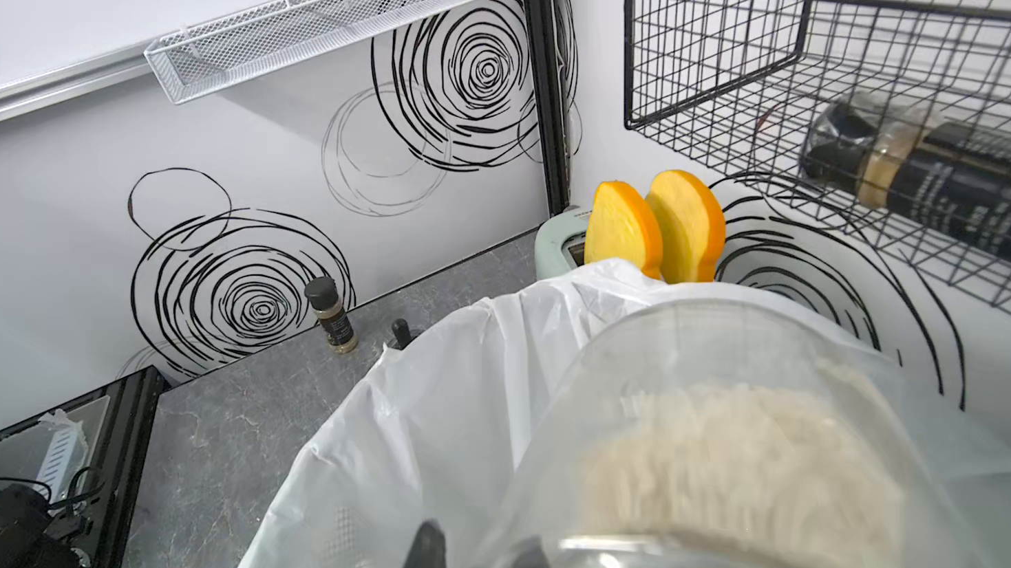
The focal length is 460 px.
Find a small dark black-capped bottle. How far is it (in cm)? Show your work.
Pixel: (319, 293)
Opposite edges: (315, 277), (345, 352)
Apparent size = √((345 - 315)² + (352 - 277)²) = 81 px
Physical size ≈ 11.3 cm
Depth = focal length · physical size / apparent size = 460 · 11.3 / 81 = 64.2 cm
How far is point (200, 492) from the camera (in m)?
0.543
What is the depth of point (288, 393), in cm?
63.1
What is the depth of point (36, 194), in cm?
57.1
